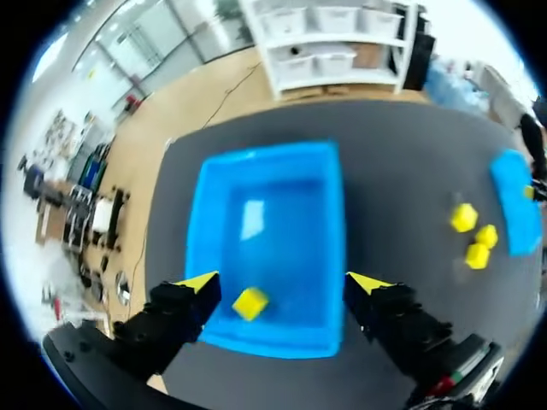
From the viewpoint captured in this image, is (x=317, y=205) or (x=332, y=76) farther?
(x=332, y=76)

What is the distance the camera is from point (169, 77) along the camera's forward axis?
205.8 centimetres

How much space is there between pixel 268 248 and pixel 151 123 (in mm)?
2580

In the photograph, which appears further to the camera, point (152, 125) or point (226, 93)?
point (152, 125)

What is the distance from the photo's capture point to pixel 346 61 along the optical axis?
932mm

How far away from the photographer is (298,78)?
112.4 cm

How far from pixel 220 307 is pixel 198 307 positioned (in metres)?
0.181

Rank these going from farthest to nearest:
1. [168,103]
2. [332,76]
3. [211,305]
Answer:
[168,103], [332,76], [211,305]

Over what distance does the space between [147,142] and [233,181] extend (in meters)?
2.194

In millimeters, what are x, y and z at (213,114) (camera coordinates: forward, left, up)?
(1429, 641, 877)

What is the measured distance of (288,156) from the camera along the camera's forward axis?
0.680ft

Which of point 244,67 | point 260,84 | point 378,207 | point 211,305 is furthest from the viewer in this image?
point 244,67

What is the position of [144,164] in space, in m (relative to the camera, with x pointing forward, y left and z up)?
(1.492, 1.485, 0.481)

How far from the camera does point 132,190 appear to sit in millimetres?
1443

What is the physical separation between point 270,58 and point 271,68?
0.300 ft

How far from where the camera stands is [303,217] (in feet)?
0.794

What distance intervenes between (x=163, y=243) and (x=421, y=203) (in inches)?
17.42

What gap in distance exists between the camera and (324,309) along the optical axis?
0.653 feet

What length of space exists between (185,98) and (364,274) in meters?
2.466

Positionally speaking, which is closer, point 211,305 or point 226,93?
point 211,305

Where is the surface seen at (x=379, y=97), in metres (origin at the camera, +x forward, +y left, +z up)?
(1.137, -0.823, 0.935)

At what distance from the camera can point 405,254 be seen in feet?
0.655

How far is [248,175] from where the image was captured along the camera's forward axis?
25.0 centimetres
